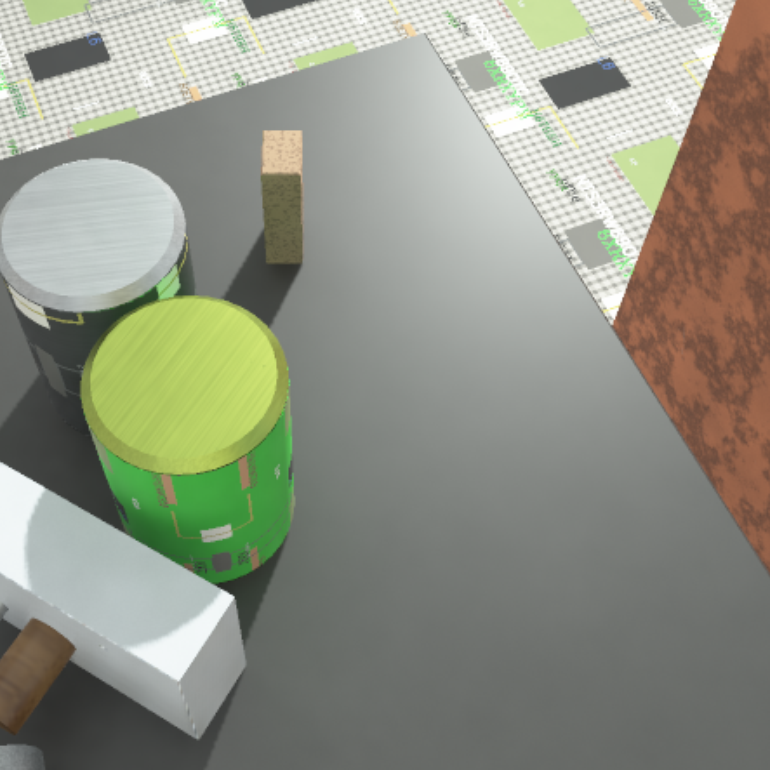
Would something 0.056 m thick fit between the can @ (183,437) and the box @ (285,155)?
Yes

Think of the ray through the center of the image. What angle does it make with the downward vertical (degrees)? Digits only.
31

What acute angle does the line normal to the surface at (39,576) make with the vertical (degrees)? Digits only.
0

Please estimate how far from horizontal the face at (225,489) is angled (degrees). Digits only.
90

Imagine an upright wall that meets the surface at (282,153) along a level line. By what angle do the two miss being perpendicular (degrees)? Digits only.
0

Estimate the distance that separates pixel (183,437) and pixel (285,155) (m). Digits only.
0.174

